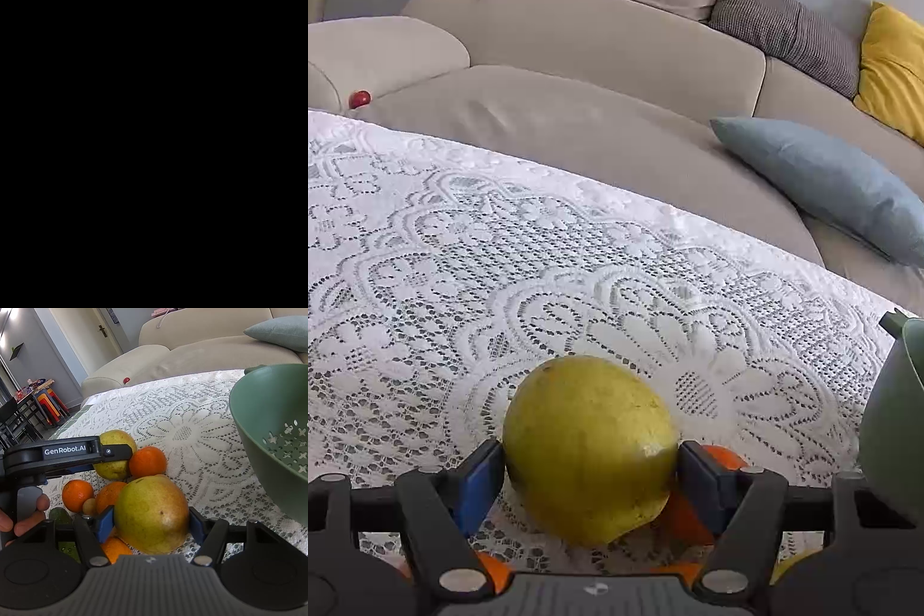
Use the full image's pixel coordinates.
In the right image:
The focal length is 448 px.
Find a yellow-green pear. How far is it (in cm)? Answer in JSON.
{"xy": [590, 445], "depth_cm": 12.7}
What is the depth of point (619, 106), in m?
0.736
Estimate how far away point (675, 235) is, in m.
0.409
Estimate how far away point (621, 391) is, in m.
0.137
